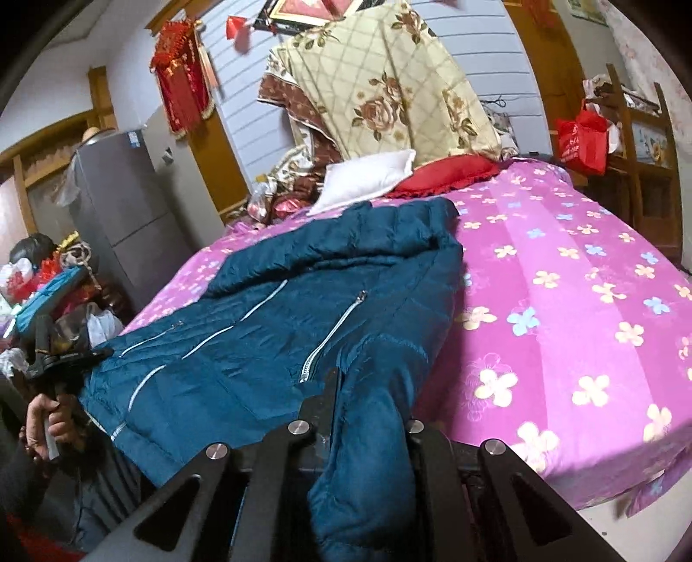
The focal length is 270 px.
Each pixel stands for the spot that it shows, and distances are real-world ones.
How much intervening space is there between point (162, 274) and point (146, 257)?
16.4 centimetres

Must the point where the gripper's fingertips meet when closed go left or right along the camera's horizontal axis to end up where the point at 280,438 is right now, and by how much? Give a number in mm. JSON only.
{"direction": "left", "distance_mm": 22}

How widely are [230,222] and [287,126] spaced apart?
644 millimetres

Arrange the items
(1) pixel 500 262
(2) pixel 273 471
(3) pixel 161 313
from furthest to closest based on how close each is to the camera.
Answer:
(3) pixel 161 313
(1) pixel 500 262
(2) pixel 273 471

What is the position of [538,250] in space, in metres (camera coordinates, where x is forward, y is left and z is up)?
(0.332, -0.296, 0.089)

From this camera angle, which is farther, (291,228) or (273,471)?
(291,228)

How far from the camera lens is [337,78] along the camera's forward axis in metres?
0.910

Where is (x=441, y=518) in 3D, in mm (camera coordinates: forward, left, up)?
(44, -21, -48)

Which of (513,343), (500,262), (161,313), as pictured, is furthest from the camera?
(161,313)

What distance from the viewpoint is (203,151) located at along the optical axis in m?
1.379

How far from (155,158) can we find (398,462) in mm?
2472

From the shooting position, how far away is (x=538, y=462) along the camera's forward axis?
128mm

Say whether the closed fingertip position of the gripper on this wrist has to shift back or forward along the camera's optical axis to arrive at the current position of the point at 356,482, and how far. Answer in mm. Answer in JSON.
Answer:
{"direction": "back", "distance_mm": 65}

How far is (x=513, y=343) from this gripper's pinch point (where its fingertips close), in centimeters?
18.4

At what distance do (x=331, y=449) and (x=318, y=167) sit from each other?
4.387ft

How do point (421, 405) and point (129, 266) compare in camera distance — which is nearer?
point (421, 405)

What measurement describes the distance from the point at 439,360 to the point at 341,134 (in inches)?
47.91

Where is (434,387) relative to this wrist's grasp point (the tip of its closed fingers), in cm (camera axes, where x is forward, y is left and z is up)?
(9.1, -7.5, -3.4)

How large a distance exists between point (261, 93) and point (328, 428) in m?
1.481

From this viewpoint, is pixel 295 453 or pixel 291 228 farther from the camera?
pixel 291 228

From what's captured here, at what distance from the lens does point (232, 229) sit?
4.217 feet

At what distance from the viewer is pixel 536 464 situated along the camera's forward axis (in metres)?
0.127

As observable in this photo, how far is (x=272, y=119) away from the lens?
1.226m

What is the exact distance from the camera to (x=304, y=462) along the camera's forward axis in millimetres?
71

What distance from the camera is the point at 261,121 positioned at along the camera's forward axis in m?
1.243

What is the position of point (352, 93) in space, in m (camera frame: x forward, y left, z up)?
(0.947, -0.022, 0.989)

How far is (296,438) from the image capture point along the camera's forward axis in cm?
7.5
